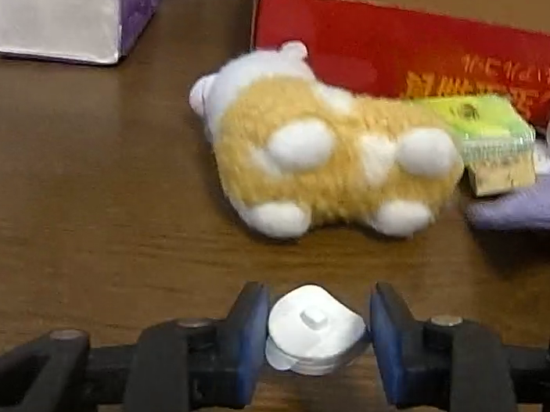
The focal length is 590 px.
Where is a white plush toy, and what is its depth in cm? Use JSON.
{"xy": [306, 152], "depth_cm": 21.8}
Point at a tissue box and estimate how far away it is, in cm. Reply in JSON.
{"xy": [53, 1], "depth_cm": 33.6}
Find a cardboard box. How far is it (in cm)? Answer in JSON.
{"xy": [397, 22], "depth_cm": 31.4}
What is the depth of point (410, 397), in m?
0.101
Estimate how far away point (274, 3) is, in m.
0.305
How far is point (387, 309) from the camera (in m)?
0.127
